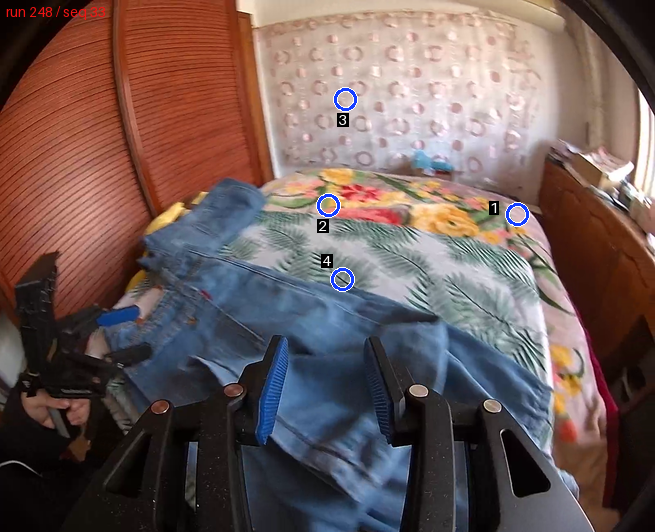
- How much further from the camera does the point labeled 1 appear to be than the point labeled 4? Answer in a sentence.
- The point labeled 1 is more remote from the camera than the point labeled 4 by 65.8 cm.
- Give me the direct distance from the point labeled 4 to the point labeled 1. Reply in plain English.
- Straight-line distance, the point labeled 4 to the point labeled 1: 120.3 cm.
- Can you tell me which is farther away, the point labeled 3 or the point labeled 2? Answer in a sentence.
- Comparing how far the point labeled 3 and the point labeled 2 are from the camera, the farther is the point labeled 3.
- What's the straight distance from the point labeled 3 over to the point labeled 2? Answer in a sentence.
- From the point labeled 3 to the point labeled 2 it is 129.2 cm.
